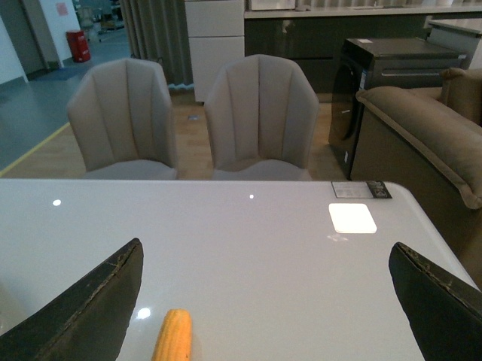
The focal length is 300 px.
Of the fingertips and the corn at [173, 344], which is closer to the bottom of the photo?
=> The corn at [173, 344] is nearer the bottom of the photo than the fingertips.
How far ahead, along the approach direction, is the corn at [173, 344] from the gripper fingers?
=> Roughly 14.1 cm ahead of the tips.
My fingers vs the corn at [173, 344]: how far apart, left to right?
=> About 9.1 cm to the left, I think.
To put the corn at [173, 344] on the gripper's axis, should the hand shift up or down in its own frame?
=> The gripper should go down.
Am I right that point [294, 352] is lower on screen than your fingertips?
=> Yes.
